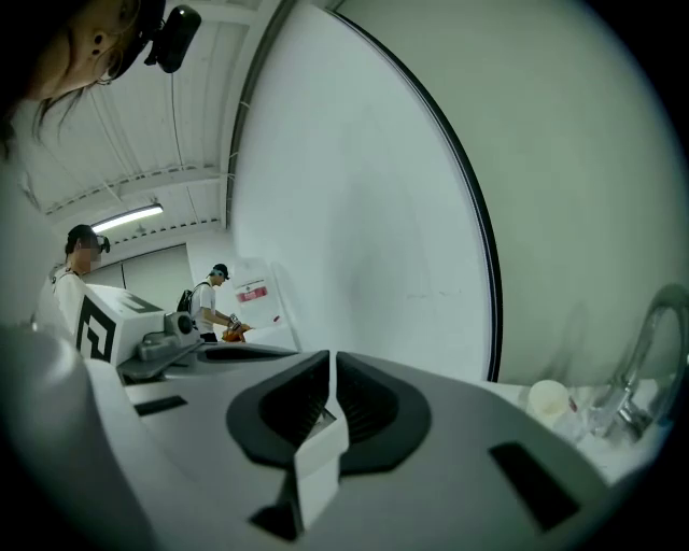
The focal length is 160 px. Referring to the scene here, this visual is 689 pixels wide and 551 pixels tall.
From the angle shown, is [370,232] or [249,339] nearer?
[370,232]

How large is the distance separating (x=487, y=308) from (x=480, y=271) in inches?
2.64

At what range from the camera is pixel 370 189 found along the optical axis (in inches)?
13.77

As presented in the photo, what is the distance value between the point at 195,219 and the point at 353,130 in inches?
147.24

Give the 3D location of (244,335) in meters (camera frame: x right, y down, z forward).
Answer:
(-0.601, 0.384, 0.878)

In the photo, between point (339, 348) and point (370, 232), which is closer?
point (370, 232)

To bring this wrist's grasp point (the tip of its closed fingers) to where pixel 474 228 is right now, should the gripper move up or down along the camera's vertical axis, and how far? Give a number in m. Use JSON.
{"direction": "up", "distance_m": 0.125}

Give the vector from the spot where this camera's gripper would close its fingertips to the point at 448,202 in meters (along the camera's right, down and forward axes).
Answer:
(0.188, -0.173, 0.131)

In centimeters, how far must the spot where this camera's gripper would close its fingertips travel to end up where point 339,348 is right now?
57.1

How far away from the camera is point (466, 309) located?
9.83 inches

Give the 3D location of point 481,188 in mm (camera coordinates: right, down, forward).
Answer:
(223, -135, 196)

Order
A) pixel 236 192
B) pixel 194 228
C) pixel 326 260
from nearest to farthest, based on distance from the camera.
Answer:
pixel 326 260 → pixel 236 192 → pixel 194 228

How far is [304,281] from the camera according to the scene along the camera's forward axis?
0.720 m

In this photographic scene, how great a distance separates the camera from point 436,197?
9.82 inches

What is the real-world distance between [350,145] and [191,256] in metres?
3.848

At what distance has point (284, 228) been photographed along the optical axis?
29.90 inches

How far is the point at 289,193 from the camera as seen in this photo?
653 mm

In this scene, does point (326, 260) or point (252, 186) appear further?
point (252, 186)

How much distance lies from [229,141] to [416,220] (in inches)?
77.16

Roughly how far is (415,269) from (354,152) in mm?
319

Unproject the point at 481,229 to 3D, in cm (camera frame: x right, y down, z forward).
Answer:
(22.6, -7.0, 21.2)

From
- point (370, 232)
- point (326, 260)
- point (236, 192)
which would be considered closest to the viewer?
point (370, 232)

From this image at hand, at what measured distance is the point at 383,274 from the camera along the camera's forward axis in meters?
0.382

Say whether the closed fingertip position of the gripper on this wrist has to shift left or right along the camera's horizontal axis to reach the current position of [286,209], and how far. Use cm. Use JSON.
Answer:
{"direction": "left", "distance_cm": 25.0}

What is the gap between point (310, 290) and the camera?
694 millimetres

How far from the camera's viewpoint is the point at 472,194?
20.9cm

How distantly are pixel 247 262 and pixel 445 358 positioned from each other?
3.522 ft
